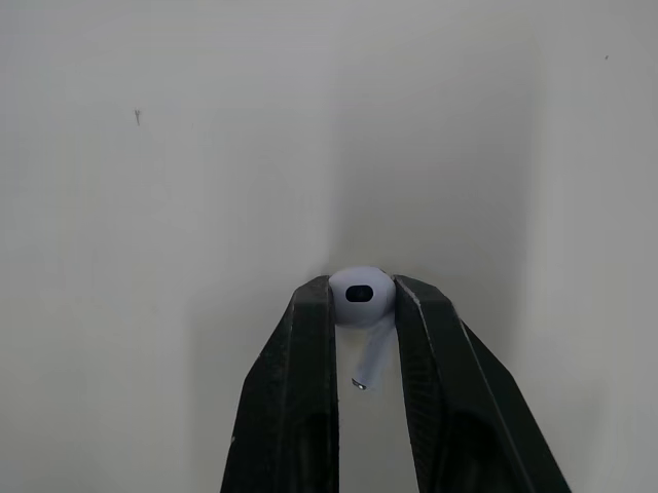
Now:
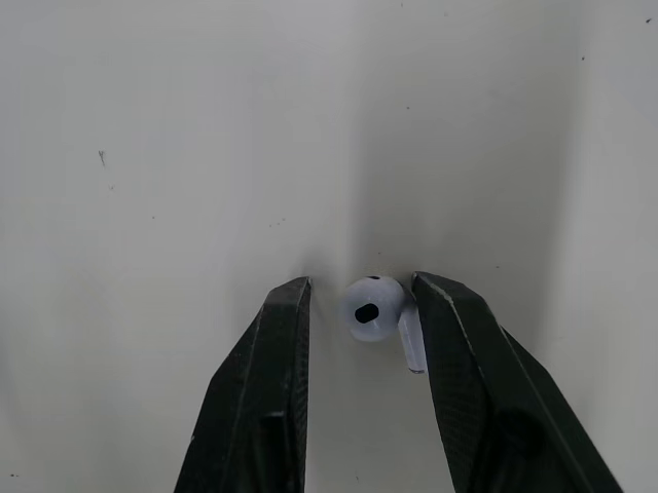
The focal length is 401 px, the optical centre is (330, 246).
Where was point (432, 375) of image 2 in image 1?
on the gripper
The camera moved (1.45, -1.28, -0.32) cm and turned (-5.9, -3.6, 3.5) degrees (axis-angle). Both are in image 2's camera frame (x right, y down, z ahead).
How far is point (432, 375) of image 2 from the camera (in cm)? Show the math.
Same point in image 1: it moves with the camera, so can't triangulate
Depth by eye ≈ 8.4 cm
